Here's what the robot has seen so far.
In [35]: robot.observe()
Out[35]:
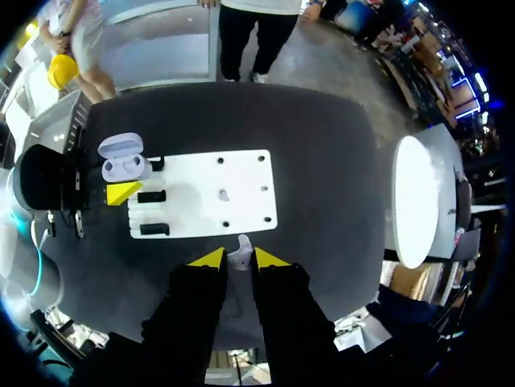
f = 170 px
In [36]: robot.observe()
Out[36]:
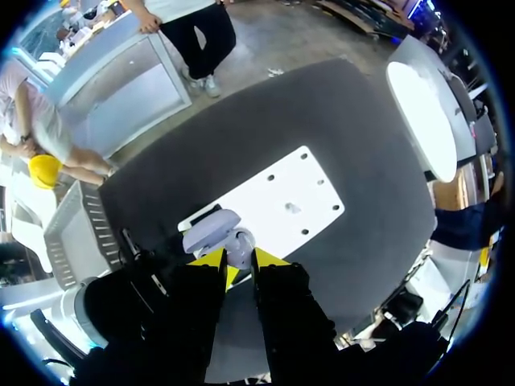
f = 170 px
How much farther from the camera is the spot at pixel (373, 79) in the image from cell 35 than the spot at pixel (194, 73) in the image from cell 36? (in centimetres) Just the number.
47.8

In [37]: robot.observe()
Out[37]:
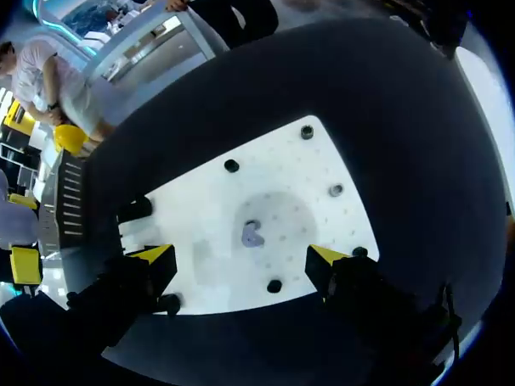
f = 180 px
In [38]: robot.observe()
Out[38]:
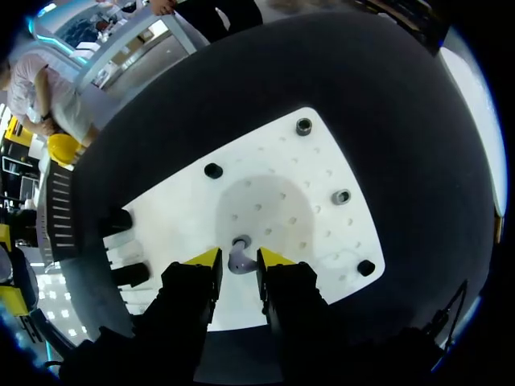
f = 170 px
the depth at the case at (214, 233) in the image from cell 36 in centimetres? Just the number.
11.5

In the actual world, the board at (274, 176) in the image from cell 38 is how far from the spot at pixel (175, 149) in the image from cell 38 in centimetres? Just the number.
10.5

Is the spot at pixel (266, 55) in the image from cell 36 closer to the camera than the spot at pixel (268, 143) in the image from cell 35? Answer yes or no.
No.

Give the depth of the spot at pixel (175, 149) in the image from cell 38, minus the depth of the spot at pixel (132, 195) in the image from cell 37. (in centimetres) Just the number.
-5.4

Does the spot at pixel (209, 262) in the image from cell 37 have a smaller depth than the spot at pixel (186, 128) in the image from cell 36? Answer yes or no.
Yes.

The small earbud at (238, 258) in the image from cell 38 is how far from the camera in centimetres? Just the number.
9.3

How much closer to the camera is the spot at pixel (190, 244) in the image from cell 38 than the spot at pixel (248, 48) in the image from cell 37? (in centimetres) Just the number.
7.8

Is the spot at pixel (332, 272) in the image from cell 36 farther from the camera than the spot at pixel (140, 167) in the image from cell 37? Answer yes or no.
Yes.

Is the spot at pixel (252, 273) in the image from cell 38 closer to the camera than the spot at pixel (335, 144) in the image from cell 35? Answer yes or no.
Yes.

